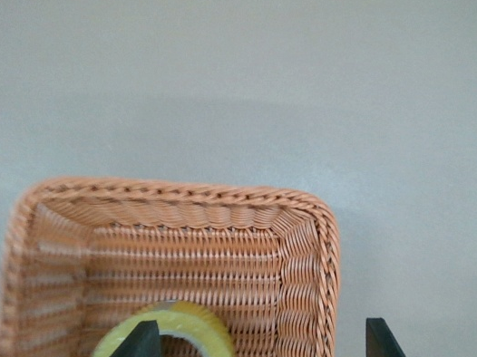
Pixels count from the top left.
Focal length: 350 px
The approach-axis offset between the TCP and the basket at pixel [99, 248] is 0.14 meters.
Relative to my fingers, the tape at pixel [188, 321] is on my left.
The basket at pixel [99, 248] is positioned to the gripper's left.
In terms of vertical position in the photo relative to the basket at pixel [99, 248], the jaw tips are further down.
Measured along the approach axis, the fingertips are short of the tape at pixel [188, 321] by 0.10 meters.
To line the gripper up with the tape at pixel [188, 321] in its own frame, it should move 0.06 meters left and 0.05 meters down.
